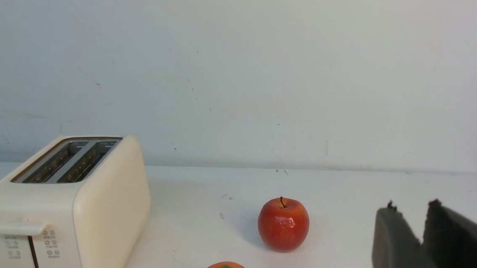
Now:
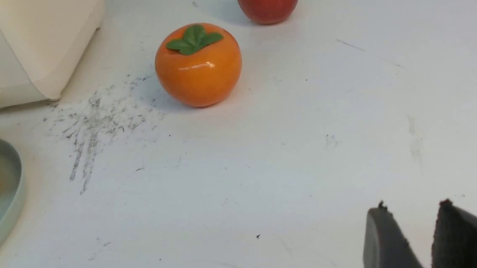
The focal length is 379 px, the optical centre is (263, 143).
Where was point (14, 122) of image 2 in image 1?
out of view
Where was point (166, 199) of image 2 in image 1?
out of view
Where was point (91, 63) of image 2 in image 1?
[130, 267]
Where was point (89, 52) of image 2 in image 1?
[130, 253]
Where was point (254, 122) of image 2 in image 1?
out of view
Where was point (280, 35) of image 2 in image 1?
[289, 265]
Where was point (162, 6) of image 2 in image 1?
[195, 213]
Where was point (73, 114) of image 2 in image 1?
out of view
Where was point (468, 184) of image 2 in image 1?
out of view
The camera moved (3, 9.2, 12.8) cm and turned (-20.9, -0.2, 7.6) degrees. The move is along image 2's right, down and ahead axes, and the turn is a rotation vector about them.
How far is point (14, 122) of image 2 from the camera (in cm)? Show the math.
Match in image 1: out of view, so can't triangulate
Depth by eye ≈ 40.2 cm
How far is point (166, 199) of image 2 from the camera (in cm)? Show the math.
Match in image 1: out of view, so can't triangulate
Depth by eye ≈ 29.4 cm
